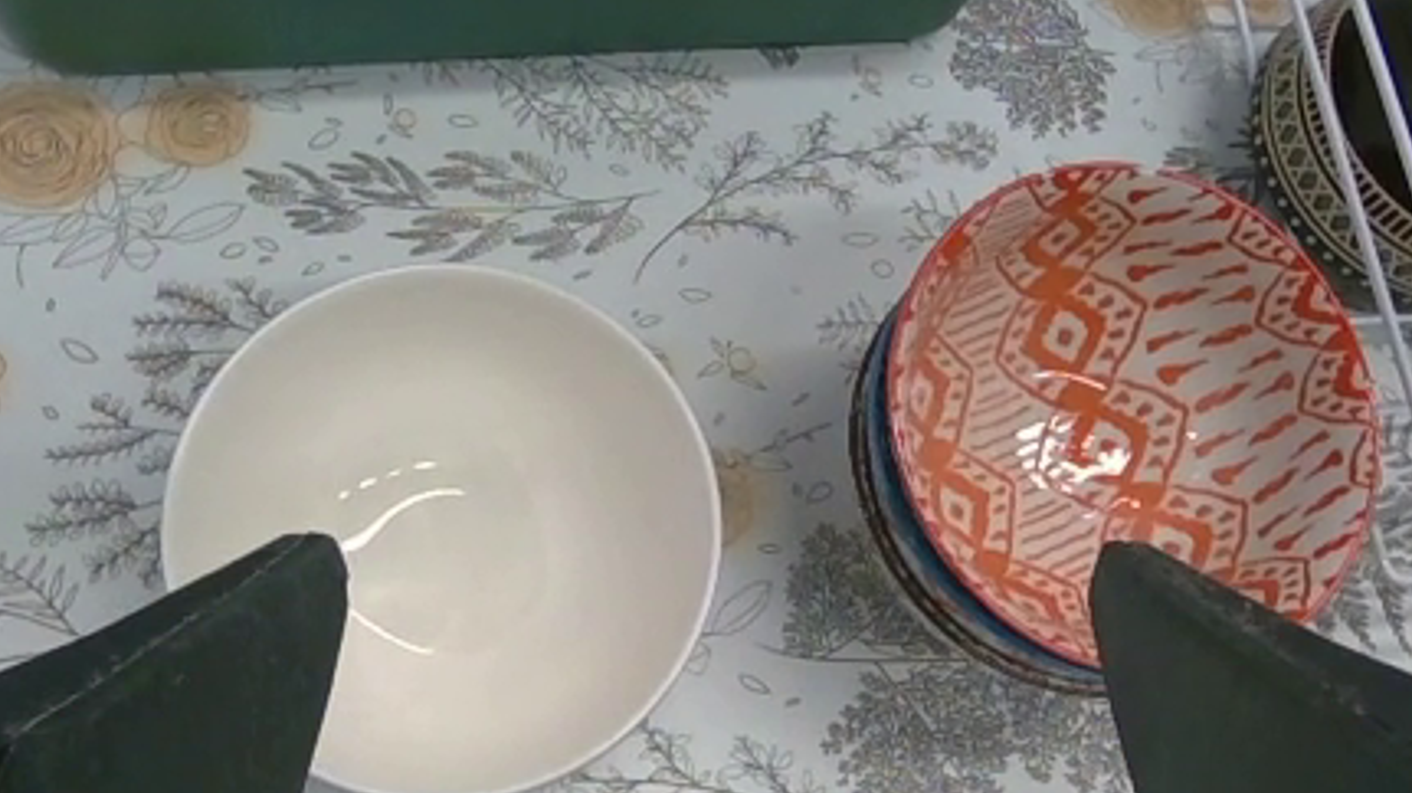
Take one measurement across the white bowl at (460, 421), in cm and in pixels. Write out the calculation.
Real span ≈ 11.5 cm
Edges: (289, 313), (617, 735)
Span in the image = √((617 - 289)² + (735 - 313)²) = 534 px
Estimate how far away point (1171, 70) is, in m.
0.44
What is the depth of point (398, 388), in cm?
30.8
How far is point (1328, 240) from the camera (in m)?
0.41
